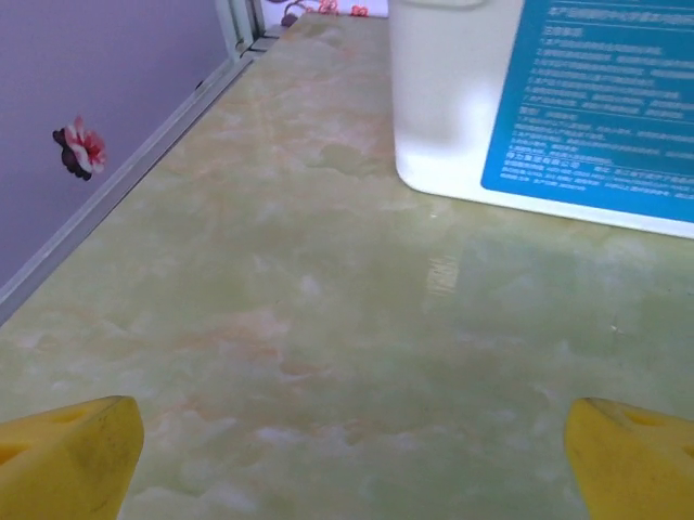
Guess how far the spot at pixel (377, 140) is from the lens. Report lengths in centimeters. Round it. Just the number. 28
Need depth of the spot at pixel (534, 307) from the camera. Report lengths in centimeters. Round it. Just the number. 19
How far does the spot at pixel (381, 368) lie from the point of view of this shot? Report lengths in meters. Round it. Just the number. 0.18
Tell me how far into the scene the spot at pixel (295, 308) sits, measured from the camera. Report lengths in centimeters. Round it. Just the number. 20
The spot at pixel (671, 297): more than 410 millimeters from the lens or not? No.
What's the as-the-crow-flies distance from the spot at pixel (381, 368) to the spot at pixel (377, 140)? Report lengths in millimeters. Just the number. 160
